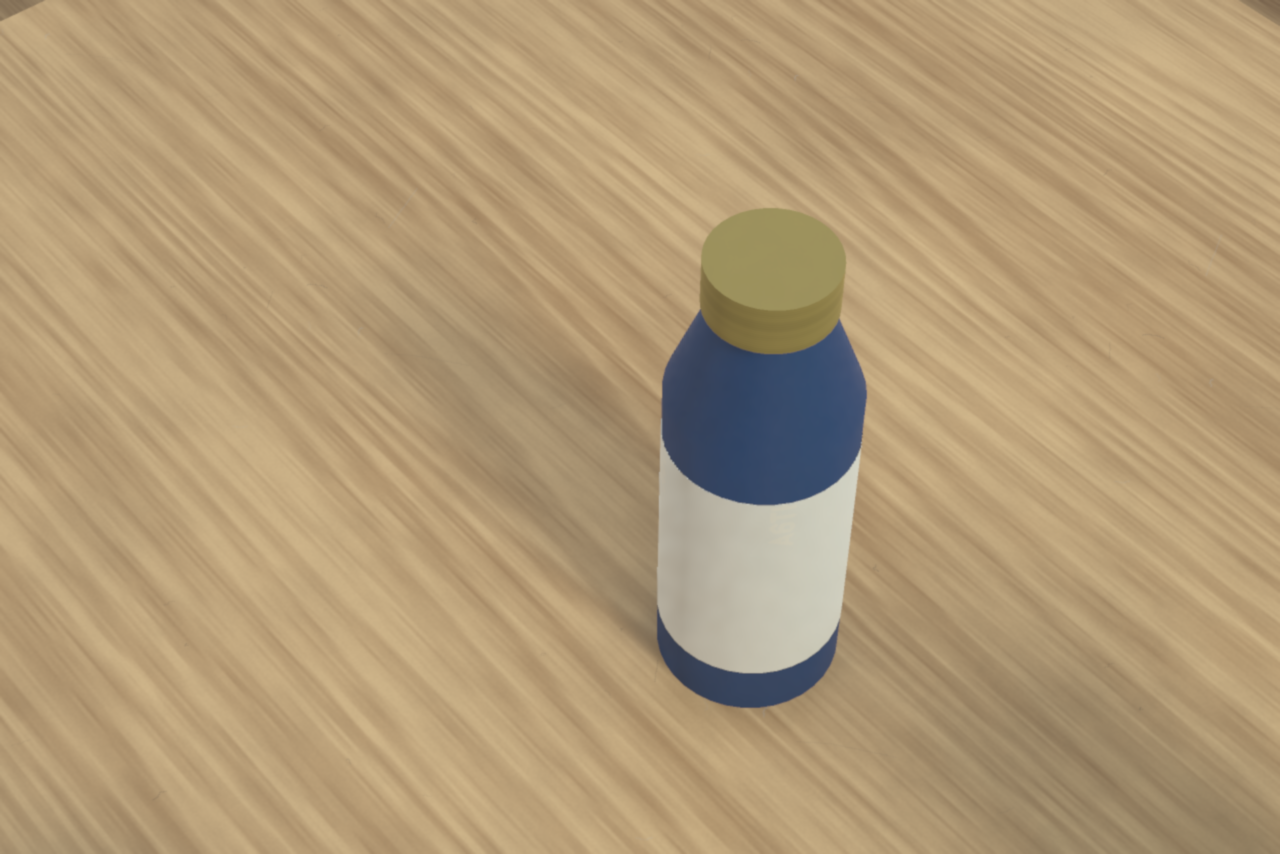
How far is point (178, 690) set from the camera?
0.564m

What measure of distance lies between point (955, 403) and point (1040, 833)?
0.134 metres

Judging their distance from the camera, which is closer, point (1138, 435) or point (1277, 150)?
point (1138, 435)

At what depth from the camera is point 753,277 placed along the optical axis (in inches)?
18.64

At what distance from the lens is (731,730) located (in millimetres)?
558

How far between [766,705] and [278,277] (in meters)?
0.198

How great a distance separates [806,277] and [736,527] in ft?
0.214

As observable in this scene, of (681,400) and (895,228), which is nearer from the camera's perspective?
(681,400)

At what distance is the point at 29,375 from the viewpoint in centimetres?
63.2

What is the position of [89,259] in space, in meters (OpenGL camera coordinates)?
(-0.158, 0.048, -0.661)

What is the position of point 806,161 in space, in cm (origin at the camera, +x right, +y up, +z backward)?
(5.0, 7.9, -69.0)

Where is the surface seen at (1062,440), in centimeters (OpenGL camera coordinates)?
(11.3, -0.4, -61.9)

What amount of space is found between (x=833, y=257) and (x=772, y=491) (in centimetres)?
5.5

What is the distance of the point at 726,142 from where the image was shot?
2.282ft

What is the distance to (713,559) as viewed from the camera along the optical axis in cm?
52.2

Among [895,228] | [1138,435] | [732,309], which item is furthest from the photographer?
[895,228]

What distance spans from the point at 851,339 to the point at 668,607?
125 millimetres

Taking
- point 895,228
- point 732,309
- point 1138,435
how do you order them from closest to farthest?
1. point 732,309
2. point 1138,435
3. point 895,228

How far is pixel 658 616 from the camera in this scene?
56.6cm

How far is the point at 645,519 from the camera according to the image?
0.600 m

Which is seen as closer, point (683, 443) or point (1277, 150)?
point (683, 443)

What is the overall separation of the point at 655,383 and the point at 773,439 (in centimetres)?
14.5

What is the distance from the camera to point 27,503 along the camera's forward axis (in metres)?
0.603
